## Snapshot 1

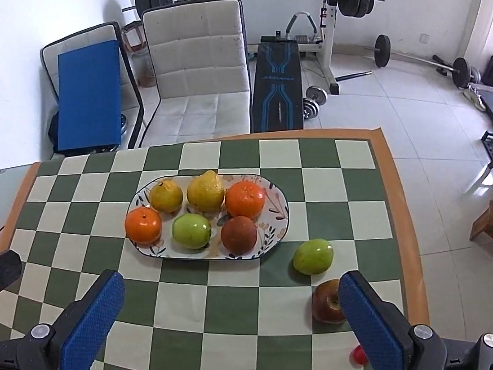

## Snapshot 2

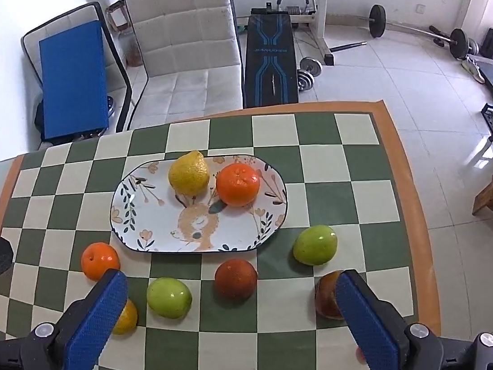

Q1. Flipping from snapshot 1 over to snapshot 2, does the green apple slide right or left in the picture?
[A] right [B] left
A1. B

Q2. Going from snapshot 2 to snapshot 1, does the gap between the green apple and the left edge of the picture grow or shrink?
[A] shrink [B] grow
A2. B

